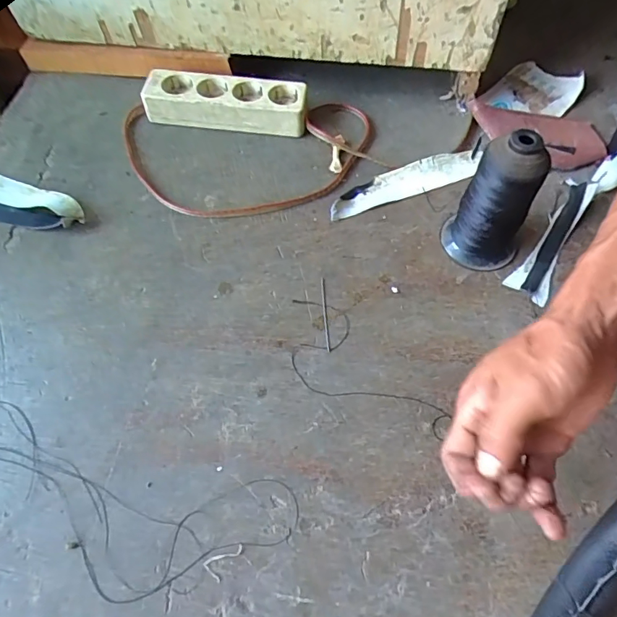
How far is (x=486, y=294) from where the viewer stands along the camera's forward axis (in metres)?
0.470

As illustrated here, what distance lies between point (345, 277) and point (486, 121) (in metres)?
0.287

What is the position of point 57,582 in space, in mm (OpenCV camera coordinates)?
(-190, 207, 347)

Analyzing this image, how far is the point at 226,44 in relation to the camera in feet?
1.865

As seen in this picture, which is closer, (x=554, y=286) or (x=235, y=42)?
(x=554, y=286)

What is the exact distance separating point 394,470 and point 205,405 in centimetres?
17.4

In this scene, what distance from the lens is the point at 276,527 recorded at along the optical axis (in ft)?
1.204

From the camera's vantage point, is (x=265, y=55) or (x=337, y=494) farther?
(x=265, y=55)

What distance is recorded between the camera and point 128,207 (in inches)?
20.46

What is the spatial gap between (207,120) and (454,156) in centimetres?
30.3

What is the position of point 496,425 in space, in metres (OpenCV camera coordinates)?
(0.114, 0.071, 0.279)

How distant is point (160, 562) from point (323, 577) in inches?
4.97

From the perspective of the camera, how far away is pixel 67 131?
0.563m

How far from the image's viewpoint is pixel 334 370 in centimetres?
43.0

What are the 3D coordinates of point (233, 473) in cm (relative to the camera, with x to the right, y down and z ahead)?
(-6.3, 13.9, 38.6)

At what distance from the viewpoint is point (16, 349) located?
435mm

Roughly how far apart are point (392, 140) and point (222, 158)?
213 mm

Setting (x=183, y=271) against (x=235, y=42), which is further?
(x=235, y=42)

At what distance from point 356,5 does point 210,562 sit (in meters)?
0.569

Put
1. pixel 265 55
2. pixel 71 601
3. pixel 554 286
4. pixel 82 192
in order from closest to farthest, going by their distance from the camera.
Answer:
pixel 71 601 < pixel 554 286 < pixel 82 192 < pixel 265 55

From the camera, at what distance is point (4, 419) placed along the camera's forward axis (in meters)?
0.403

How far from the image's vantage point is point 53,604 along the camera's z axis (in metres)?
0.341

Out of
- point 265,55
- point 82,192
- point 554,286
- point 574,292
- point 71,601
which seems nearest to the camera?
point 574,292
